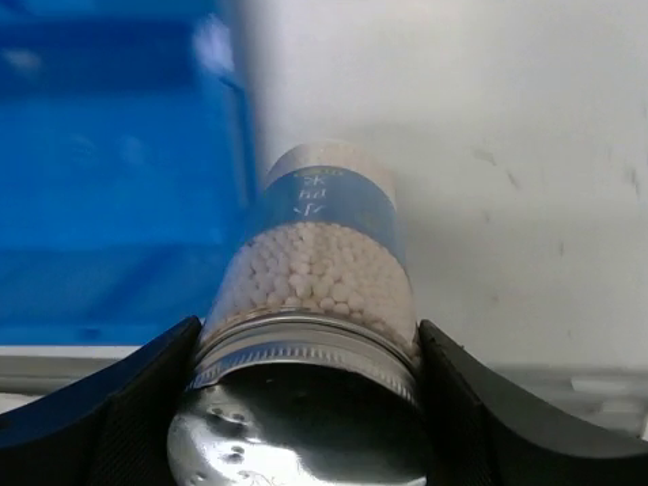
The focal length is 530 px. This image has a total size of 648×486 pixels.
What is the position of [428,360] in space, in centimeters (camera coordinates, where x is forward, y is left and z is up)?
(12.3, -2.4, -2.8)

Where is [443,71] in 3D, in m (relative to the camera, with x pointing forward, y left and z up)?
(0.308, -0.068, 0.098)

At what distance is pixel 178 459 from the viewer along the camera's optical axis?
0.110 metres

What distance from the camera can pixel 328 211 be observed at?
0.515 ft

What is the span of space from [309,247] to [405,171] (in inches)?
8.00

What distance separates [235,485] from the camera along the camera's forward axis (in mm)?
111

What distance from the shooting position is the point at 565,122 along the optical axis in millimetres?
308

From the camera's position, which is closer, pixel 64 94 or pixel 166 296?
pixel 166 296

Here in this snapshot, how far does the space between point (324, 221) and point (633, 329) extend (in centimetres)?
28.4

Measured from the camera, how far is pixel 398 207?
0.334 m

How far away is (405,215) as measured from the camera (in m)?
0.336

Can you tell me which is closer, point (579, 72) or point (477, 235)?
point (579, 72)

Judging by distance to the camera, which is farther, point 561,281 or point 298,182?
point 561,281

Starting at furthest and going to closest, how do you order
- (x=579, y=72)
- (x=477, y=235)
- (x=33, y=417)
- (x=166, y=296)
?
(x=477, y=235)
(x=579, y=72)
(x=166, y=296)
(x=33, y=417)

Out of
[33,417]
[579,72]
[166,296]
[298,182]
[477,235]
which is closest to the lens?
[33,417]

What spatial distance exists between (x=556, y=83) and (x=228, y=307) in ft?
0.849

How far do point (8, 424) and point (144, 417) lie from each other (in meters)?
0.029

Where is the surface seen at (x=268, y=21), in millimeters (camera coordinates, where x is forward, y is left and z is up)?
(311, 32, 127)

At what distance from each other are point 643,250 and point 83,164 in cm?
35.9

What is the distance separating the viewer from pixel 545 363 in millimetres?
355

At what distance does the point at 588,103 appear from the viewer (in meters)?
0.304

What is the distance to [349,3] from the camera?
0.996ft

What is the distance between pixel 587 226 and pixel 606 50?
3.94 inches
